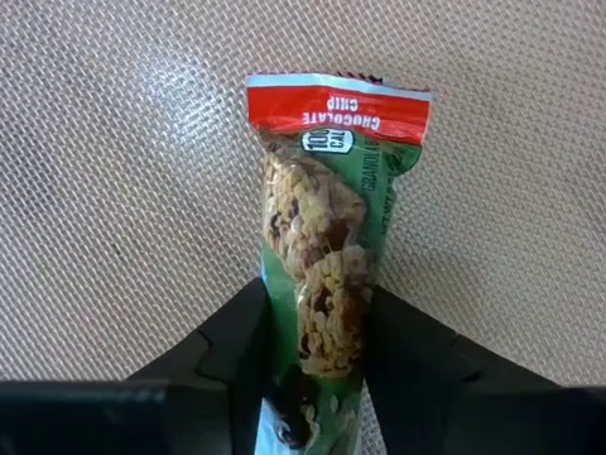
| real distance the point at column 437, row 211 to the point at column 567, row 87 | 4.6 cm |
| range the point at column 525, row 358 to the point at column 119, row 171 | 11.6 cm |
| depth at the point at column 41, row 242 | 9.6 cm |
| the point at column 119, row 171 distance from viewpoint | 9.8 cm |
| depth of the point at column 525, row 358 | 11.2 cm |
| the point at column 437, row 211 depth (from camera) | 10.7 cm |
